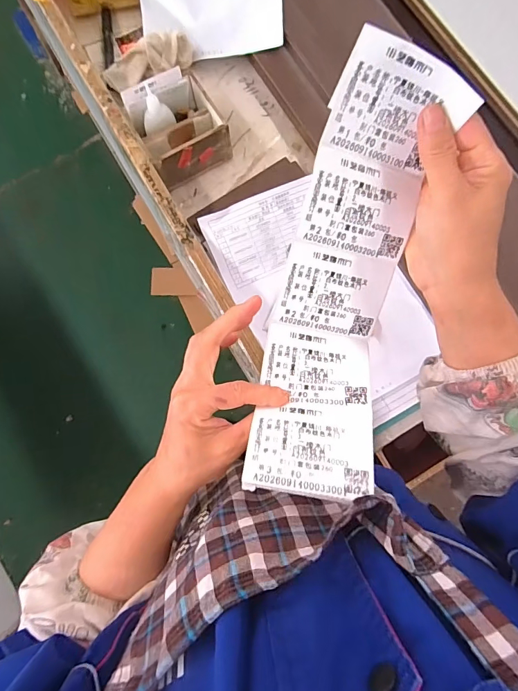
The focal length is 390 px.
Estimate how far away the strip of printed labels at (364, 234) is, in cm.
26.7
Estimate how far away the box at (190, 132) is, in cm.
51.0
